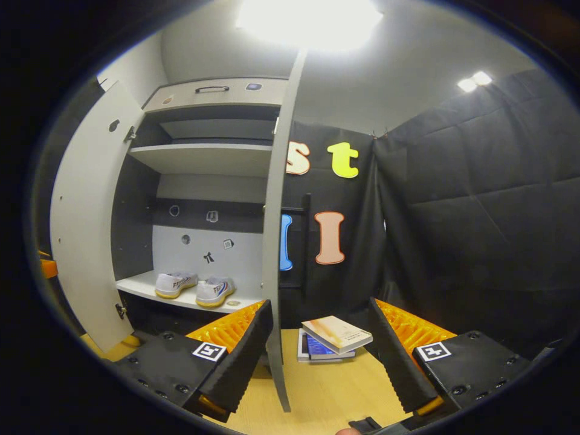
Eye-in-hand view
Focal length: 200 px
camera-to-surface at (x=206, y=127) distance (inches)	23.0
the surface at (x=310, y=93) camera depth (inches)	47.1
measured depth of the surface at (x=219, y=163) (inches)	22.7
